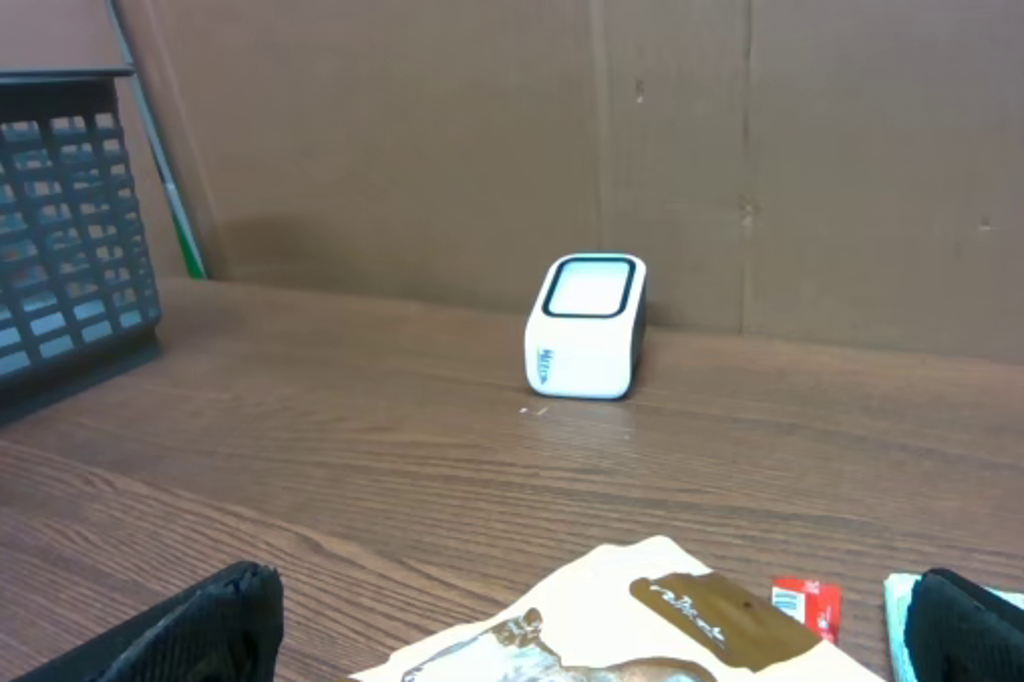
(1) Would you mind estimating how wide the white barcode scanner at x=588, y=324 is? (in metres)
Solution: About 0.10 metres.
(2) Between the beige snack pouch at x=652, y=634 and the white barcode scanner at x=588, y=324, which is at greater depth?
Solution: The white barcode scanner is further away.
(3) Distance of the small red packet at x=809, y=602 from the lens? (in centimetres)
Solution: It's 32 centimetres away.
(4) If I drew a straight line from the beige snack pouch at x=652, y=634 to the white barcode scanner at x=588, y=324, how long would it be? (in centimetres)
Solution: It's about 29 centimetres.
